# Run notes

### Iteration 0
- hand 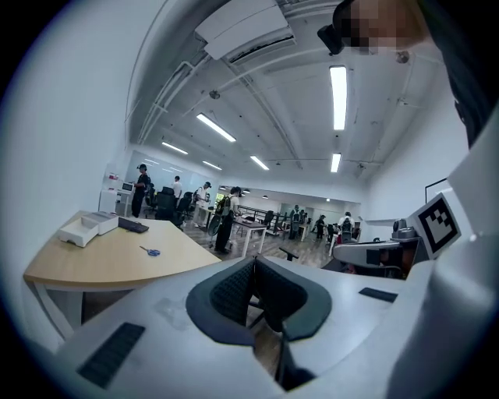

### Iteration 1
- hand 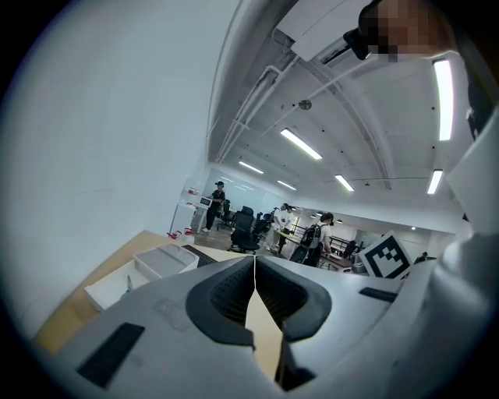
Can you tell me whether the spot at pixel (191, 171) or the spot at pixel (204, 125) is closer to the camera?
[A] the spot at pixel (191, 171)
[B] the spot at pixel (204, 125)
B

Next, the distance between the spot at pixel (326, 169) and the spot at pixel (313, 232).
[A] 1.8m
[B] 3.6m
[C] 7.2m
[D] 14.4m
B

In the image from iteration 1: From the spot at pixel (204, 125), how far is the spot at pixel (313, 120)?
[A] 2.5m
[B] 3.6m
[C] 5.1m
A

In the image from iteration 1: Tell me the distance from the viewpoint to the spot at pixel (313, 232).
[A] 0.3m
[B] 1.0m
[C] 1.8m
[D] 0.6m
C

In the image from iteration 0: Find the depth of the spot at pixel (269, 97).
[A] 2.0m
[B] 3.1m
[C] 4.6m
A

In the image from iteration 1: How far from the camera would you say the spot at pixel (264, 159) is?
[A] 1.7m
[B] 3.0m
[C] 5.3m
C

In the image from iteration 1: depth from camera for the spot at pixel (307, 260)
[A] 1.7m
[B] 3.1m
A

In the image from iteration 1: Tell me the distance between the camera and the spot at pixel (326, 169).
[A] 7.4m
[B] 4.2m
B

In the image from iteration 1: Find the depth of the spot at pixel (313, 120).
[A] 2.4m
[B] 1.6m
A

